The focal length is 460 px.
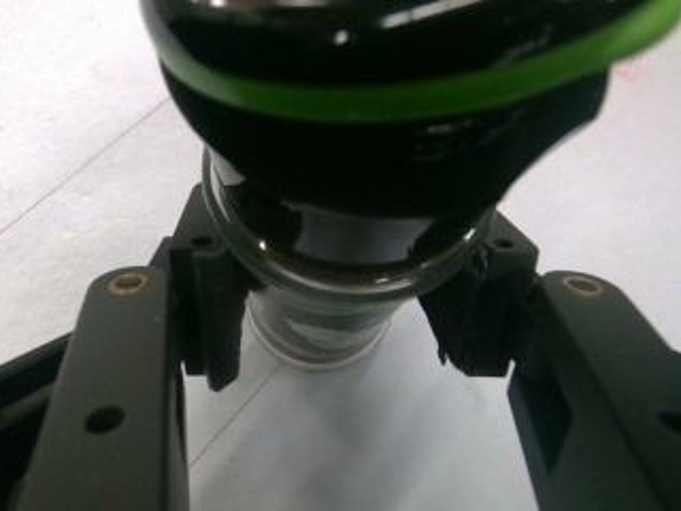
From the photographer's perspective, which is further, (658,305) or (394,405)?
(658,305)

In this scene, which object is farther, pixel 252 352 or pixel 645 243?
pixel 645 243

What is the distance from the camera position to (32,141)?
14.8 centimetres

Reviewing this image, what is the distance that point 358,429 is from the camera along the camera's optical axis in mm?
129

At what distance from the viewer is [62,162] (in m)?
0.146

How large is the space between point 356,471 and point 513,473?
43mm

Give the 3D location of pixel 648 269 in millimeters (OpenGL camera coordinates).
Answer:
(98, -4, -156)

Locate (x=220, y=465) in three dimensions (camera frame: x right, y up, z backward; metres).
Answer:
(-0.032, -0.057, -0.122)

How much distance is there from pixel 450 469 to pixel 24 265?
0.454 ft

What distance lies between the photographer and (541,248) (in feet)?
0.507

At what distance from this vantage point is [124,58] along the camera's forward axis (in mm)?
163

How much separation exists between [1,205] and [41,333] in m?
0.046

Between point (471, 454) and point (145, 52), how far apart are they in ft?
0.566

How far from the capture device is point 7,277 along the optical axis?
0.431 ft

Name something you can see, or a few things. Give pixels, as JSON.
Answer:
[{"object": "small dark glass jar", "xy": [347, 265]}]

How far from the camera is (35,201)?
0.461 ft

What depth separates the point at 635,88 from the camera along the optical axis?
0.595 feet
